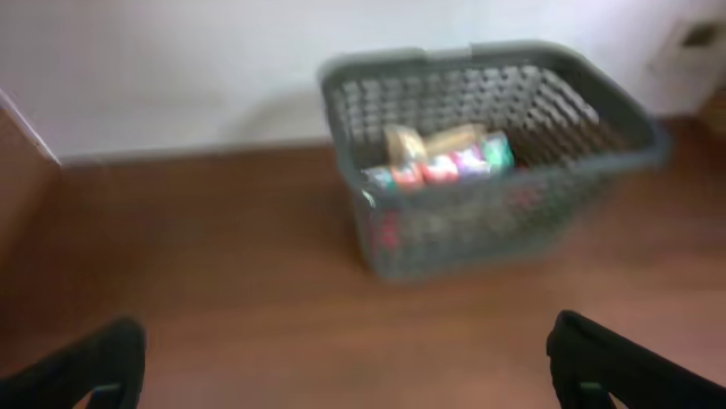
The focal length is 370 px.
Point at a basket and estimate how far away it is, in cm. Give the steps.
Location: (525, 89)
Endpoints: (479, 47), (526, 252)
Size in pixels = √((526 − 479)² + (252 − 47)²) = 210 px
Physical size ≈ 36.1 cm
Distance = focal length × physical size ÷ size in pixels = 370 × 36.1 ÷ 210 = 63.6 cm
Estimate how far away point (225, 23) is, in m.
0.654
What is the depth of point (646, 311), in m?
0.607
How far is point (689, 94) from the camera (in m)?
0.946
